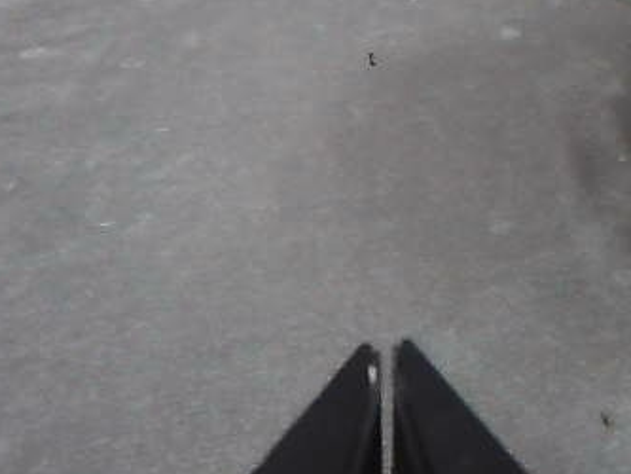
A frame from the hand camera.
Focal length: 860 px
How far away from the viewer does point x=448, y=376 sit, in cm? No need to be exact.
Estimated at 28 cm.

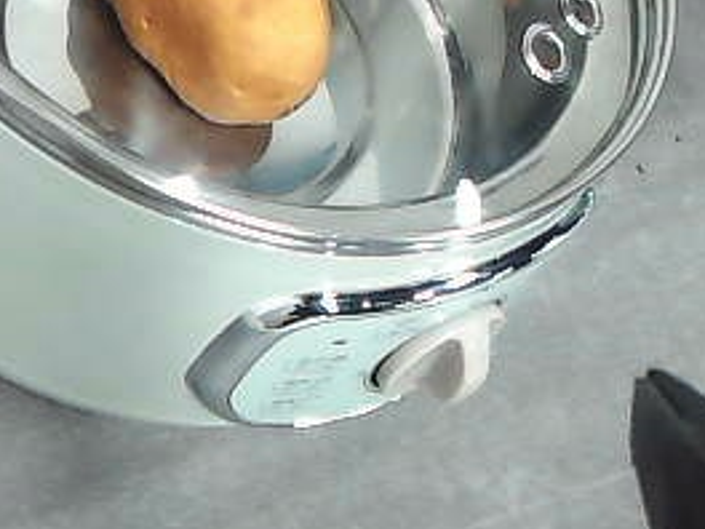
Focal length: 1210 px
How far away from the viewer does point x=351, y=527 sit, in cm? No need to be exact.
Estimated at 40 cm.

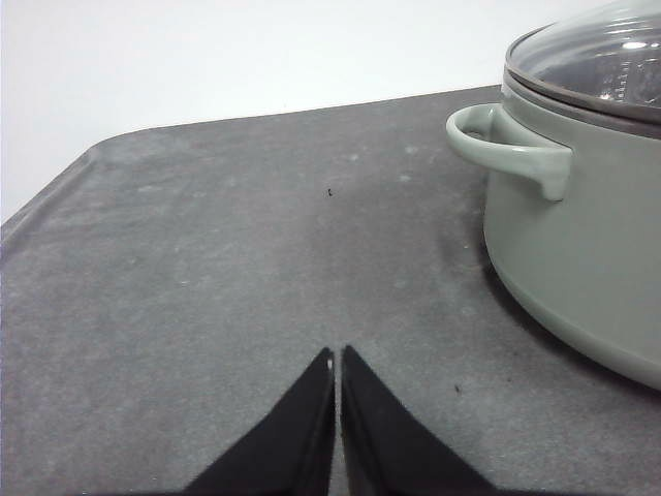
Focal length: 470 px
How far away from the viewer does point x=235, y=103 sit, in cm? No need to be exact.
Estimated at 71 cm.

